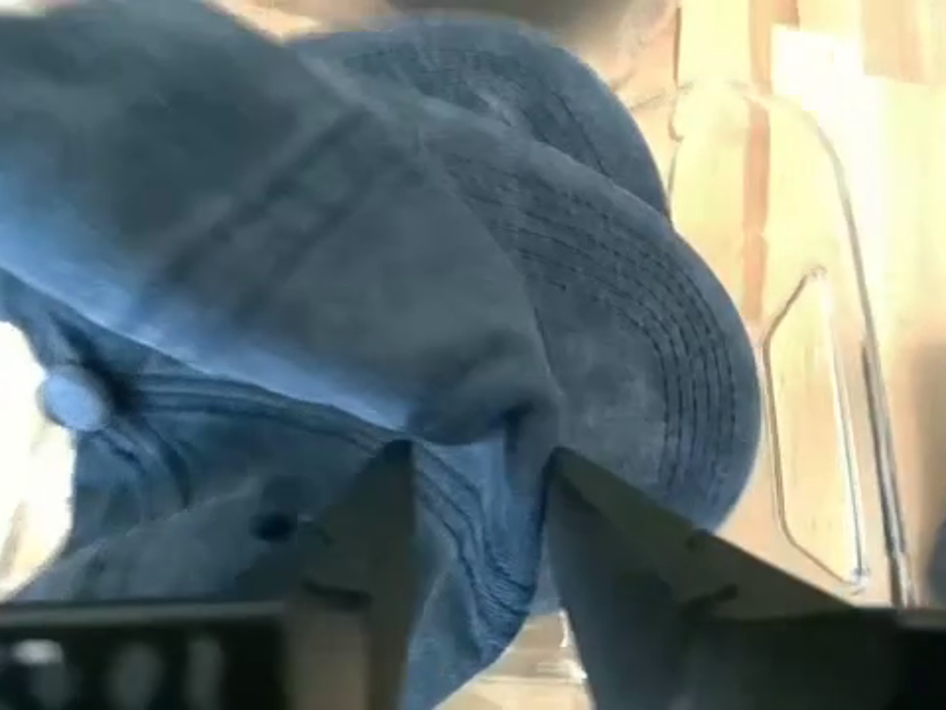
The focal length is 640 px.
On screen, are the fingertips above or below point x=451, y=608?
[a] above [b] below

a

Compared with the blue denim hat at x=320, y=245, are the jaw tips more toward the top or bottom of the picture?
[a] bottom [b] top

a

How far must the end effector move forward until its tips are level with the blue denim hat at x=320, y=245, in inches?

0.3 inches

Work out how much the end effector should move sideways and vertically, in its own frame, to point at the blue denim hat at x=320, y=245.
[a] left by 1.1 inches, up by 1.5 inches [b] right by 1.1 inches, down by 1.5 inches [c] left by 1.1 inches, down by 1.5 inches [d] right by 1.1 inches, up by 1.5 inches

a

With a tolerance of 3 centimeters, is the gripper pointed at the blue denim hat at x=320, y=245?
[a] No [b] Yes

a

